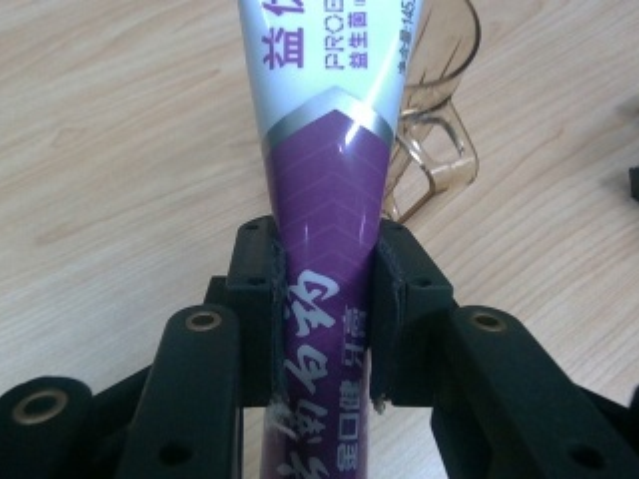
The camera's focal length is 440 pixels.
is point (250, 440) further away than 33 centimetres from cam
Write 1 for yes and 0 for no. 0
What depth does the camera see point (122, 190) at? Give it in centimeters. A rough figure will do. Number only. 23
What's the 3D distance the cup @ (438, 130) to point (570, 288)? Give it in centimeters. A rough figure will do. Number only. 14
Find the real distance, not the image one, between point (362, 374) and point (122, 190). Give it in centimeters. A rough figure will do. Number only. 19
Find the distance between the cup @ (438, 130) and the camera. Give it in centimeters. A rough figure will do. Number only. 17
